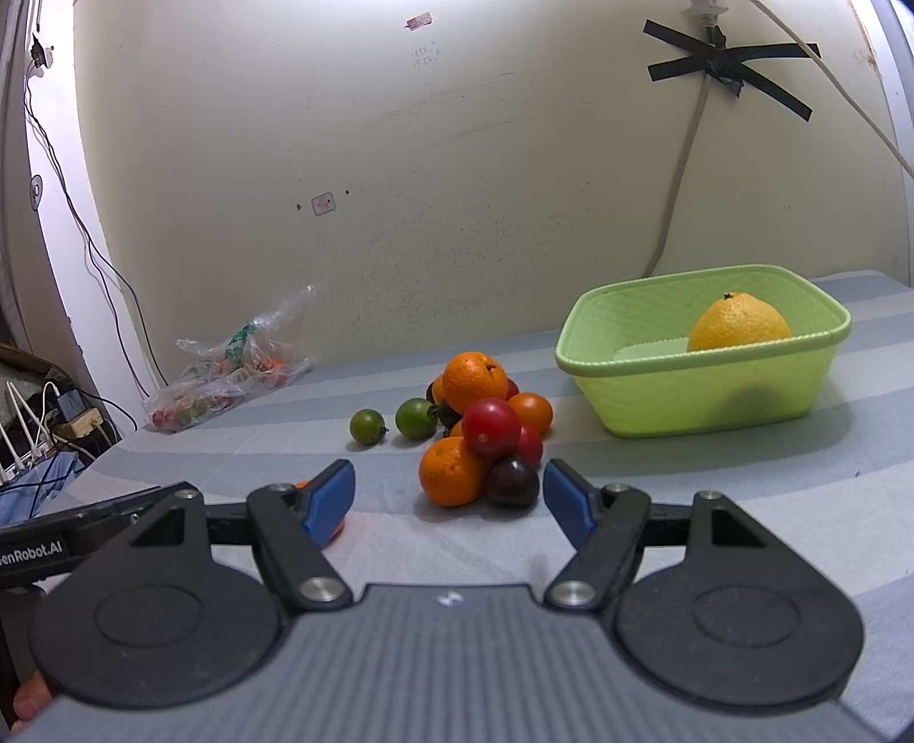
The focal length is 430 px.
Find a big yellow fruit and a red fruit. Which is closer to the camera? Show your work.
Big yellow fruit: at (737, 318), depth: about 18.0 cm
Red fruit: at (490, 427), depth: about 20.2 cm
Compare the depths: 18.0 < 20.2
Answer: big yellow fruit
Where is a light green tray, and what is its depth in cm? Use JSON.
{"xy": [623, 336], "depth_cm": 33.2}
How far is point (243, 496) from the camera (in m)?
0.29
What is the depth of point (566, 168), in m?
0.40
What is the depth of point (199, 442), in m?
0.44
